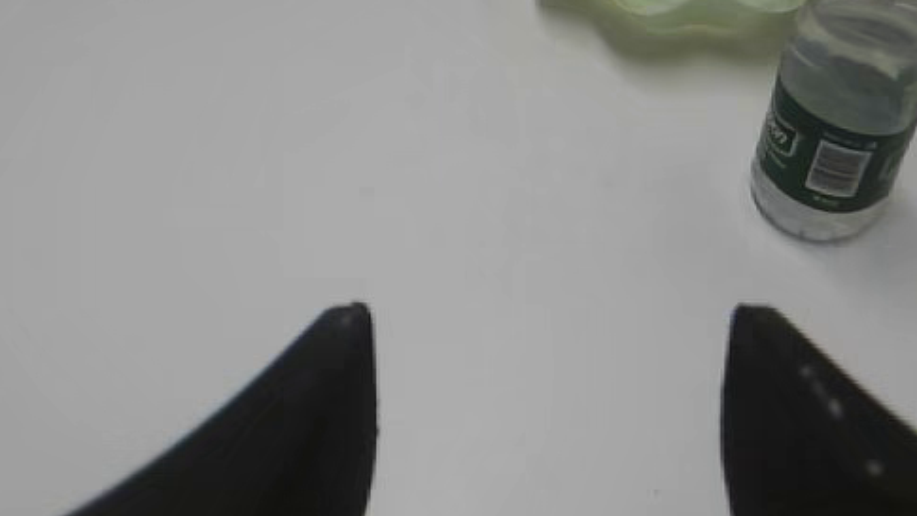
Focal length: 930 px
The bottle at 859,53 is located 27 cm from the end effector's fingertips.
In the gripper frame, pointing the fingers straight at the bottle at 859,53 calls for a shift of 12 cm to the right and 3 cm down.
